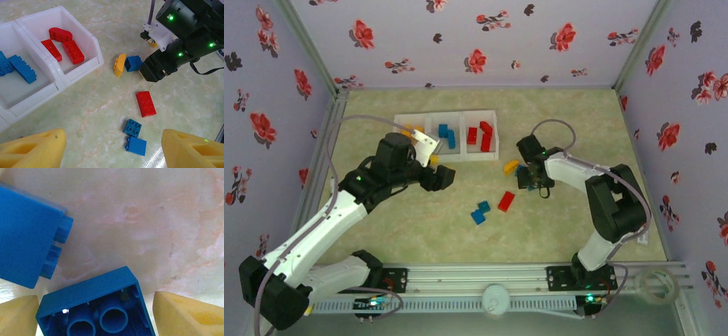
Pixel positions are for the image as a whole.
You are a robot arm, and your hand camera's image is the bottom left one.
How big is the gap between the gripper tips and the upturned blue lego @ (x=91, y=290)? 0.9 centimeters
